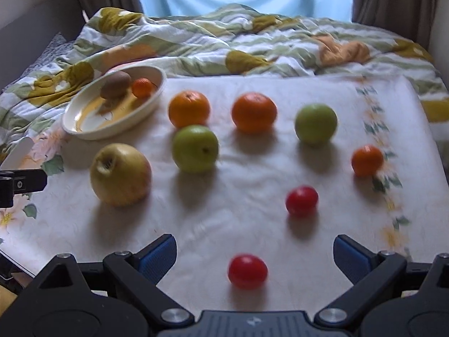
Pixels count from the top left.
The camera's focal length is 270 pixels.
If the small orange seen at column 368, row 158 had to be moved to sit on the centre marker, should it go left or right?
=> left
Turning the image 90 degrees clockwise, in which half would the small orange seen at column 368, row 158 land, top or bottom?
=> bottom
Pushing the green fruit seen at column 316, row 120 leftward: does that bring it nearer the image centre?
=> yes
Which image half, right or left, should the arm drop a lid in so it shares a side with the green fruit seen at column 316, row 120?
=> right
